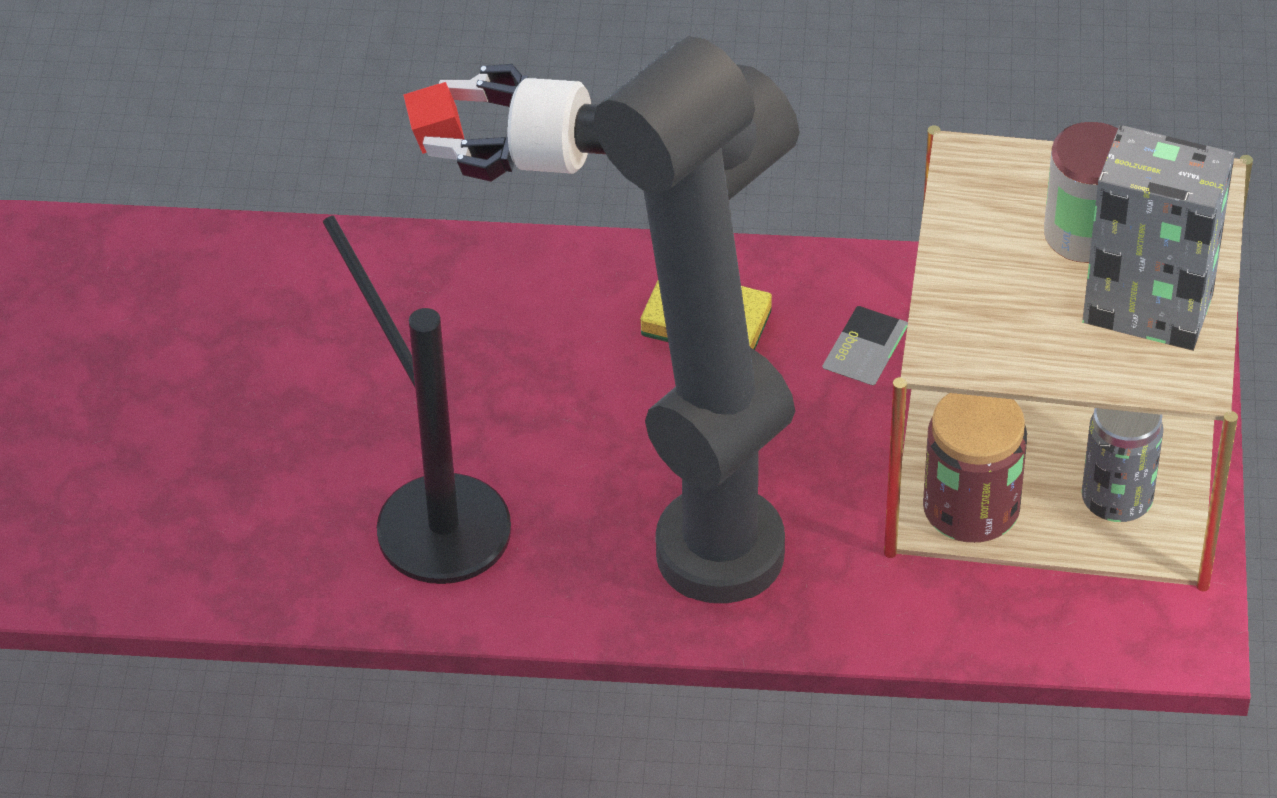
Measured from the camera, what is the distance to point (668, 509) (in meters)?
3.364

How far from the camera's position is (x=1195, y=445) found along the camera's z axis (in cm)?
343.7

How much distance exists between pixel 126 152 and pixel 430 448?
4.888ft

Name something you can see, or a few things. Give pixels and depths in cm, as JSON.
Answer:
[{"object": "block", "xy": [433, 114], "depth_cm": 324.4}, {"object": "jar", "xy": [974, 467], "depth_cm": 328.5}]

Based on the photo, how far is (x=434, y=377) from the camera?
320.9cm

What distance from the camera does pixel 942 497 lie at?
3.331m

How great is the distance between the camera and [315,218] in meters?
3.648

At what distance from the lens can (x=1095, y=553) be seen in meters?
3.359

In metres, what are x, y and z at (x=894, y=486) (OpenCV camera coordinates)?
(0.226, 0.077, 3.289)

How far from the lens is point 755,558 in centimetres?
332.7

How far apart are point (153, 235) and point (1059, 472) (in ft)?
3.005

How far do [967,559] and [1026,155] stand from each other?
368 mm

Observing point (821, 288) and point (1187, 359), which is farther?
point (821, 288)

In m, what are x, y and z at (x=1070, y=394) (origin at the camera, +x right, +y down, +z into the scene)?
(0.369, -0.004, 3.178)

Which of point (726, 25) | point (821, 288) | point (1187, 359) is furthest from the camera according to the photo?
point (726, 25)

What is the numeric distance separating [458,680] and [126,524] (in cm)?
79.2

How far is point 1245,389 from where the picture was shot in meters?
4.377

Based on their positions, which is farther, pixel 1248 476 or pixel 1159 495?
pixel 1248 476
